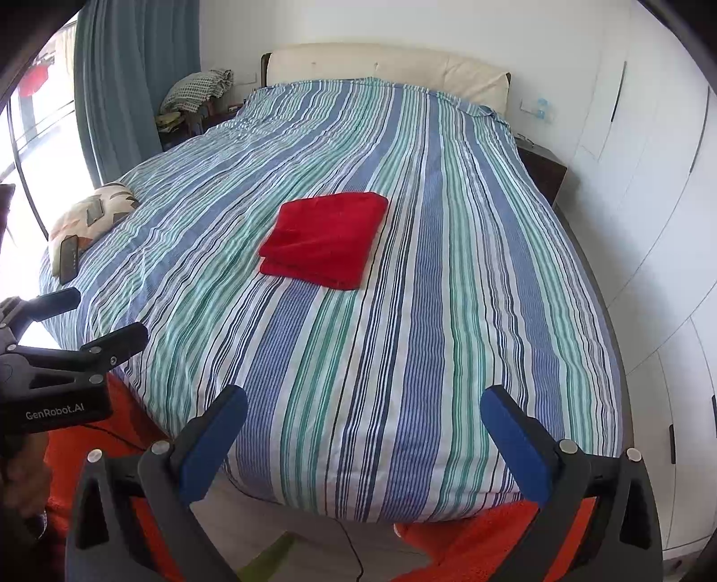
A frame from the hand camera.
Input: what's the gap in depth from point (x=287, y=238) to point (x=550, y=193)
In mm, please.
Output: 910 mm.
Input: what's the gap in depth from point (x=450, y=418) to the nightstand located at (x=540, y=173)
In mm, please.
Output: 1001 mm.
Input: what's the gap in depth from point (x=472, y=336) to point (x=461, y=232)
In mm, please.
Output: 165 mm.
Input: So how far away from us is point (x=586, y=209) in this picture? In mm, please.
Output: 1247 mm.
